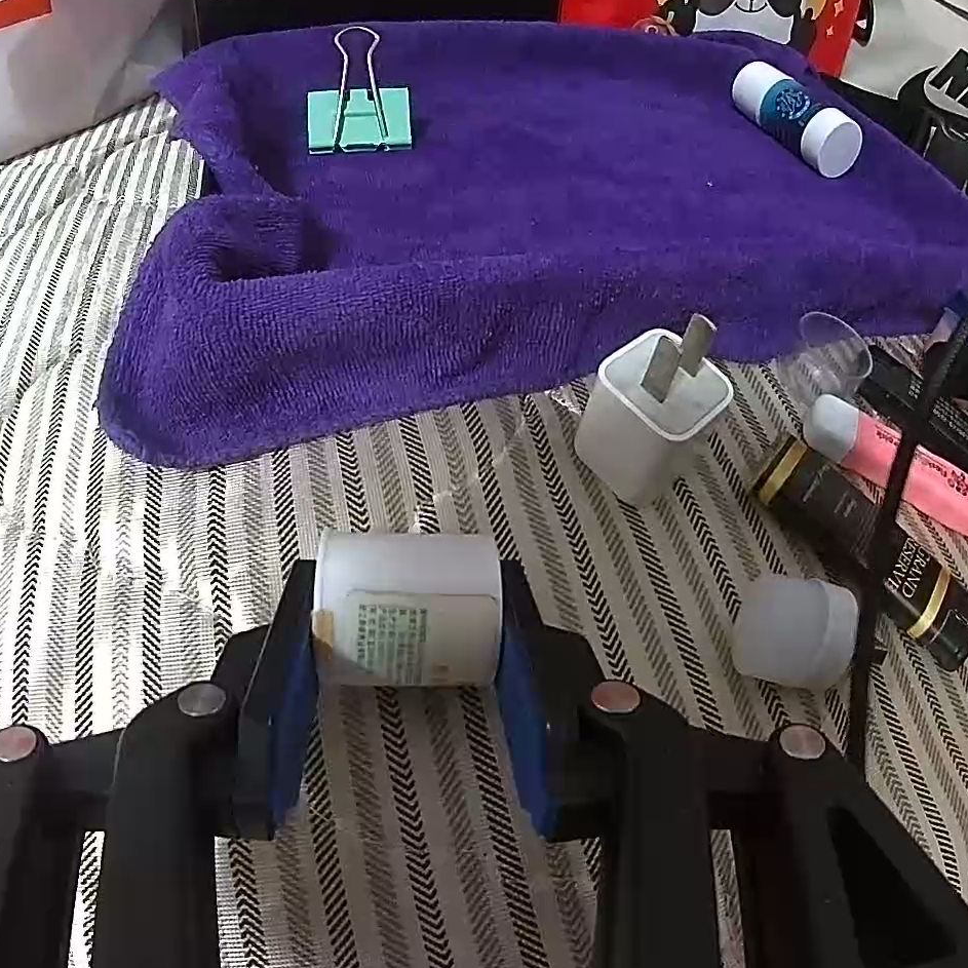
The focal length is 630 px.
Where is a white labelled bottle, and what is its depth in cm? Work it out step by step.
Pixel: (405, 590)
Opposite edges: (313, 609), (502, 613)
Apparent size = sqrt((502 - 313)**2 + (613 - 609)**2) = 189 px
Real size ~ 3.1 cm
Distance from the camera = focal length * real size / apparent size = 630 * 3.1 / 189 = 10.3 cm
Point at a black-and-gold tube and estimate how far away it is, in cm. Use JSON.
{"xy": [857, 535], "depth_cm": 12.3}
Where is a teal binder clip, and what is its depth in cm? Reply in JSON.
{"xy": [359, 118], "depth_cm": 23.1}
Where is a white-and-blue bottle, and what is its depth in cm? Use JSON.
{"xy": [796, 118], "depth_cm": 24.9}
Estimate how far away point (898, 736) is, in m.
0.098
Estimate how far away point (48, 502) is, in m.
0.140
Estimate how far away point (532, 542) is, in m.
0.135
